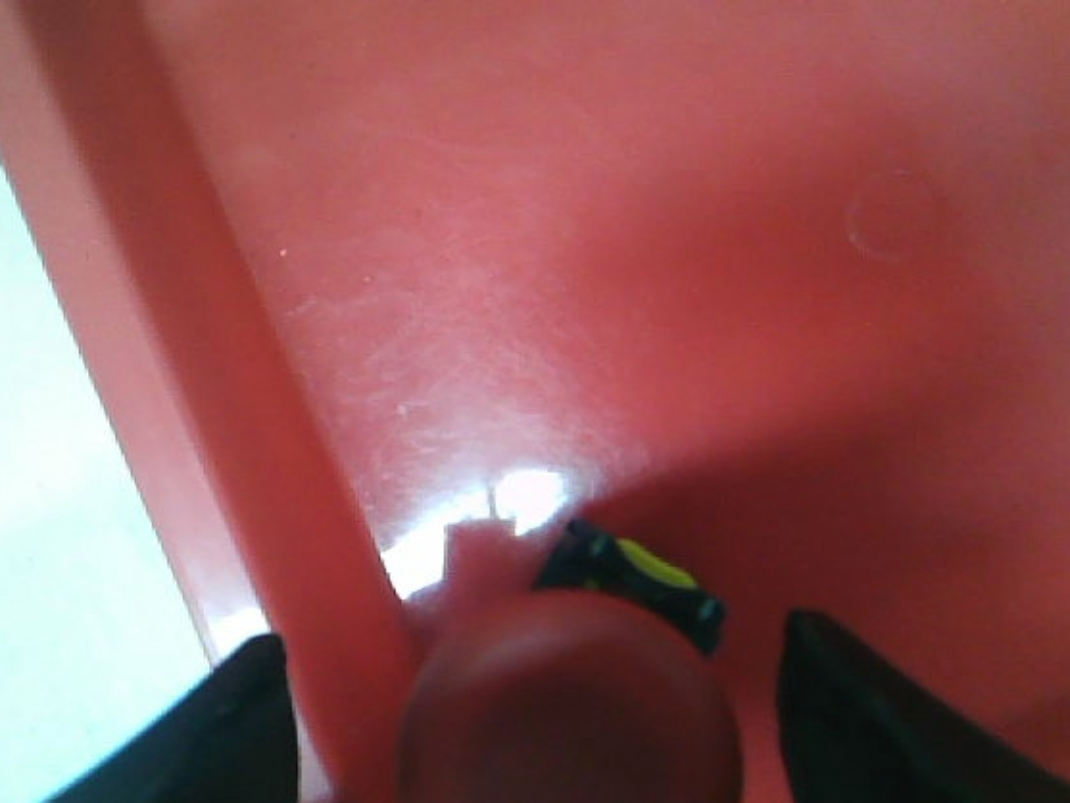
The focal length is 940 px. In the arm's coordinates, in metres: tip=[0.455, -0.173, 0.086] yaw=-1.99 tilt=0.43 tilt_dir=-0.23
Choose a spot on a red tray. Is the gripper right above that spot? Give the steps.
Red tray: at (769, 287)
Going straight down, the gripper lands at: (550, 698)
Error right in the image ≈ 0.038 m
Error up in the image ≈ 0.063 m
Image right, in the arm's axes = (cos(yaw), sin(yaw)) = (cos(-1.99), sin(-1.99)) = (-0.407, -0.913)
Image up, in the arm's axes = (-sin(yaw), cos(yaw)) = (0.913, -0.407)
Move = error right × image right + error up × image up = 0.038 × (-0.407, -0.913) + 0.063 × (0.913, -0.407) = (0.042, -0.060) m
Target = tip + move = (0.455, -0.173) + (0.042, -0.060) = (0.497, -0.233) m
Distance to move = √(0.042² + (-0.060)²) = 0.073 m
Lined up (within 0.02 m)? 0.073 ≥ 0.02, so no
